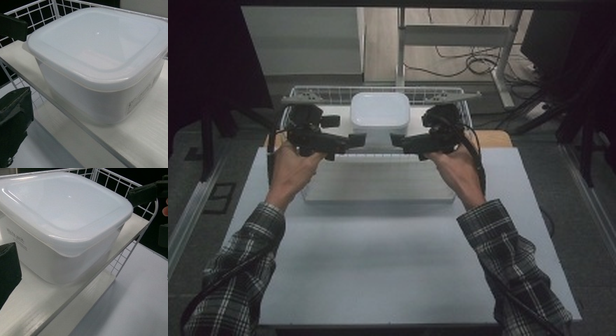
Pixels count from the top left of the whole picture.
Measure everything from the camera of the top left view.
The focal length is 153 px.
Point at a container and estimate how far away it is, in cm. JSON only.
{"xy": [99, 59], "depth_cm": 11.9}
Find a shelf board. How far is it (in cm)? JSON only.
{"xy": [157, 136], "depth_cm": 13.5}
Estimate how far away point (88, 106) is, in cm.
13.6
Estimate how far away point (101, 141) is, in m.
0.14
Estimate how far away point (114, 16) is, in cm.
17.5
